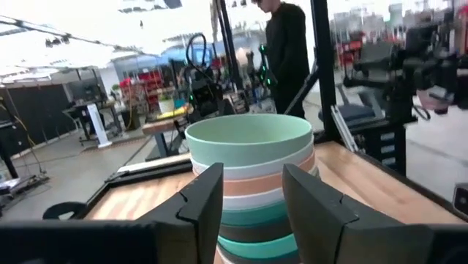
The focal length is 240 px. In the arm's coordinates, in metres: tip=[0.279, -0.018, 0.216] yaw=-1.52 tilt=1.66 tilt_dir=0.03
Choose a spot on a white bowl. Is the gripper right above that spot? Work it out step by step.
White bowl: pixel (251, 171)
Going straight down, the gripper lands: below the image
Offset right in the image ≈ -0.005 m
Offset up in the image ≈ 0.109 m
Image right, in the arm's axes = (cos(yaw), sin(yaw)) = (cos(-1.52), sin(-1.52)) = (0.051, -0.999)
Image up, in the arm's axes = (-sin(yaw), cos(yaw)) = (0.999, 0.051)
Move = offset right × image right + offset up × image up = -0.005 × (0.051, -0.999) + 0.109 × (0.999, 0.051) = (0.109, 0.011) m
New position = tip + move = (0.279, -0.018) + (0.109, 0.011) = (0.388, -0.007) m
Length of the move = √(0.109² + 0.011²) = 0.110 m
Lined up (within 0.02 m)? 0.110 ≥ 0.02, so no
